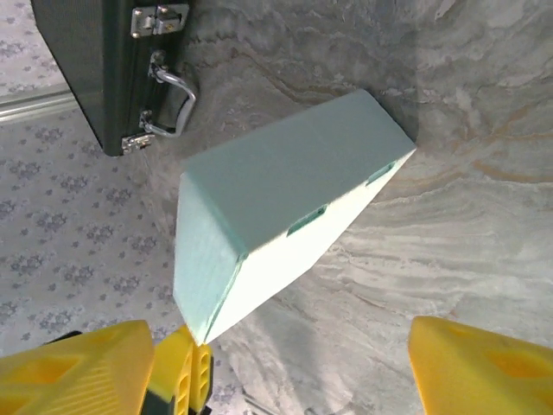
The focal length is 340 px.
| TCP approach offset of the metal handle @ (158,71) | 233 millimetres |
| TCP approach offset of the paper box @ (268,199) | 36 millimetres |
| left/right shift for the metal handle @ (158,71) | left 99 millimetres |
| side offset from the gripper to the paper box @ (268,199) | left 4 millimetres |
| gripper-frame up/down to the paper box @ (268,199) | up 25 millimetres |
